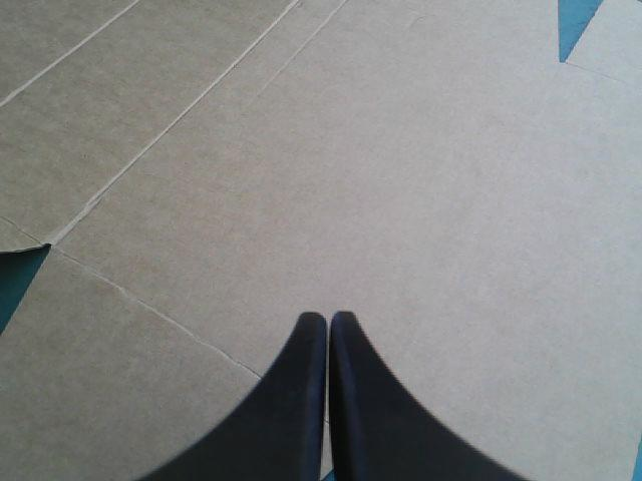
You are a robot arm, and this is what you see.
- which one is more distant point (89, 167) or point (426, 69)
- Point (426, 69)
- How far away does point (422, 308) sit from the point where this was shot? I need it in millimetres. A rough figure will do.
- About 245mm
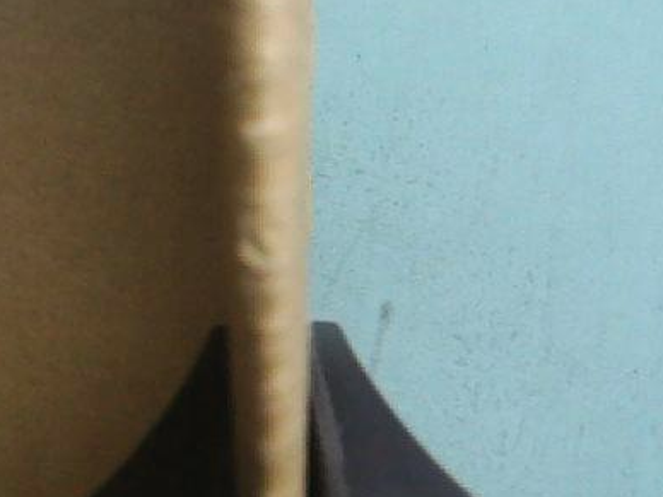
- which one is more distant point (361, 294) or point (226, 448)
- Point (361, 294)
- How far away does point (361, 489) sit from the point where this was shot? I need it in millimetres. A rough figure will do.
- About 81mm
